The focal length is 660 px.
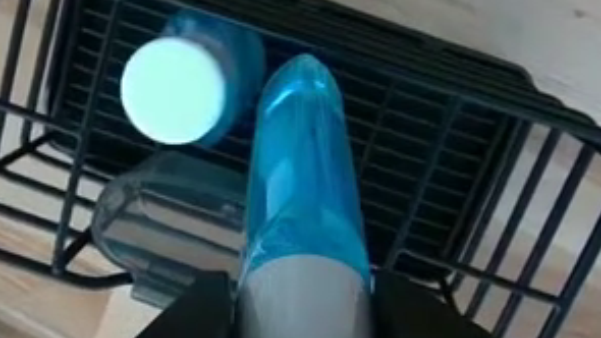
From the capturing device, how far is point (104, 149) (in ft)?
0.765

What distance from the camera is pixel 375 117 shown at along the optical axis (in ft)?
0.737

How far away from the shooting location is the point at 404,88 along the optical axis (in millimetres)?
222

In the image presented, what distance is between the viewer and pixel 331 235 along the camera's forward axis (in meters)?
0.102

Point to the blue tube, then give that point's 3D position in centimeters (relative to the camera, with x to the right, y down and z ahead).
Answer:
(304, 206), at (0.0, 0.6, 10.8)

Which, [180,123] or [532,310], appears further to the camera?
[532,310]

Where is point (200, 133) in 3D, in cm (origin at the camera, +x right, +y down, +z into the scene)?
(-2.1, -0.7, 13.4)

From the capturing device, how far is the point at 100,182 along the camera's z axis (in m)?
0.240

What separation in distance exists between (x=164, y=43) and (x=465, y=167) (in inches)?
5.21

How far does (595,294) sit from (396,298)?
0.181 meters

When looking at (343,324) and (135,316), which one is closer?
(343,324)

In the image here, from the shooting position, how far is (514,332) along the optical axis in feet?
0.824

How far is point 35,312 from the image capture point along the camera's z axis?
26.3 cm

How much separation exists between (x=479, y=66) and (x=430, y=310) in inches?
5.68

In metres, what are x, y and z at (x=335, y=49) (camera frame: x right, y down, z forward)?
(0.009, -0.031, 0.176)

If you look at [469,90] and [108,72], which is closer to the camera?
[469,90]

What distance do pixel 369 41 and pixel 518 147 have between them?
0.068 m

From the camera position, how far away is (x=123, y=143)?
23.1cm
